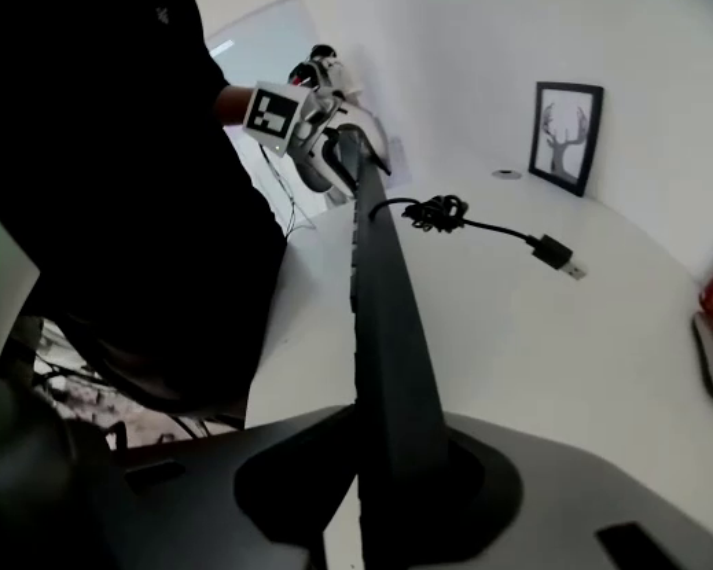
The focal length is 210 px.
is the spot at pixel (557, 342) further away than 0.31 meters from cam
No
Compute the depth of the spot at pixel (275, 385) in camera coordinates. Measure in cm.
19.9 centimeters
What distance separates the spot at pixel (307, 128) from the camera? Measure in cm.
24.1 centimeters
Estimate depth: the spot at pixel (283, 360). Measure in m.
0.219 meters
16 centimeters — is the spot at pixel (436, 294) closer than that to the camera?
No
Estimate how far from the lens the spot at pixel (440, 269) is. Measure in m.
0.233 meters
